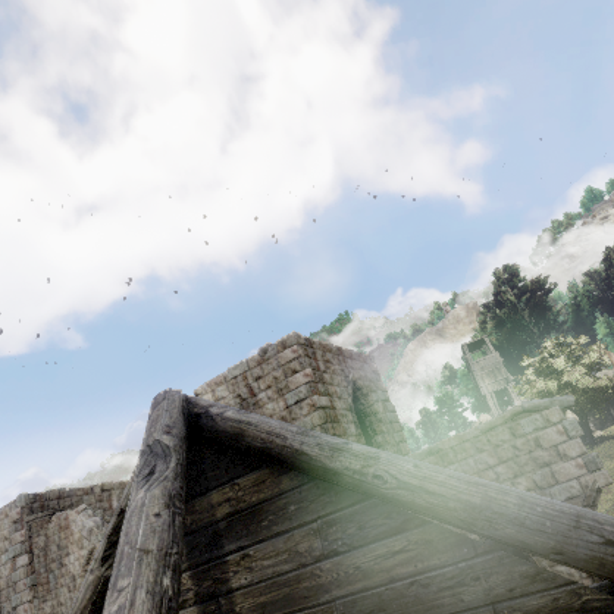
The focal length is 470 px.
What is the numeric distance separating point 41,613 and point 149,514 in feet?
60.4

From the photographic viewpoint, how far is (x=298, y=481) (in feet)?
15.7

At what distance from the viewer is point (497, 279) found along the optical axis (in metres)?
53.4

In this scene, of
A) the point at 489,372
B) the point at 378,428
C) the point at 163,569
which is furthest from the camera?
the point at 489,372

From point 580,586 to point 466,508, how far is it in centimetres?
93

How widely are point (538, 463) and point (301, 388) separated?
21.7ft

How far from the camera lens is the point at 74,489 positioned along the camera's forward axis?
2058 centimetres

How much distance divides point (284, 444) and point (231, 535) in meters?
1.33

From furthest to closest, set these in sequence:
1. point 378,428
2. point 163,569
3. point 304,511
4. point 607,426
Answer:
point 607,426 > point 378,428 > point 304,511 > point 163,569

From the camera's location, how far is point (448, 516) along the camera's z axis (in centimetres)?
375

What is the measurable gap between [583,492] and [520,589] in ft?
28.9

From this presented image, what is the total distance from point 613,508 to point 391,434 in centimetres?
921

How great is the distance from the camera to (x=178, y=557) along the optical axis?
3479mm

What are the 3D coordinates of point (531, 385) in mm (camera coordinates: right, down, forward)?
(14868, 5314, 29641)

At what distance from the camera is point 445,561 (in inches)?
150

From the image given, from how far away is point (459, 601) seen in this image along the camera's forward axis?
12.1 ft

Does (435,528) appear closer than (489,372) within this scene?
Yes

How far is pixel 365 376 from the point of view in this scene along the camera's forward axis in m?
17.5

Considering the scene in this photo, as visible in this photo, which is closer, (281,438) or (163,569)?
(163,569)

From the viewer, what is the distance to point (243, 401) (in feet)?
48.8

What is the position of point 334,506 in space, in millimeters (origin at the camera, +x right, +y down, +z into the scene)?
(283, 1949, 4498)

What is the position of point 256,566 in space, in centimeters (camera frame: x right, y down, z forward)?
(-51, 273, 491)

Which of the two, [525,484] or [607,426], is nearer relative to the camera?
[525,484]
